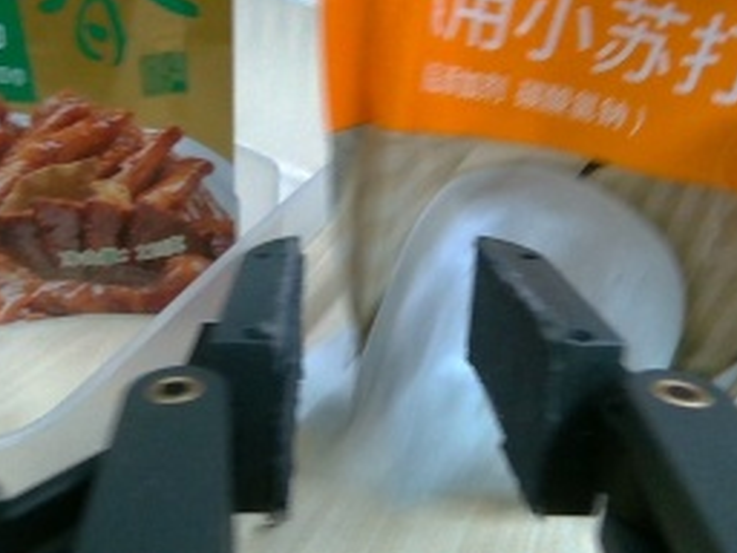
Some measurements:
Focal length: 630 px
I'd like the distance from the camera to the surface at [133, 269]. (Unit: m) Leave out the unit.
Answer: 0.229
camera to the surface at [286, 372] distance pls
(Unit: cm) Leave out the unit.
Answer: 8.2
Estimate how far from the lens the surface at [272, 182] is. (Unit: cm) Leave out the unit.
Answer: 33.6
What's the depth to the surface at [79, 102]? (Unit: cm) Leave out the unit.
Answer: 18.2
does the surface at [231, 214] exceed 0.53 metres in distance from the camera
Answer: no
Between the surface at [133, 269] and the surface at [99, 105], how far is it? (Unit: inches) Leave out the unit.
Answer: 2.6
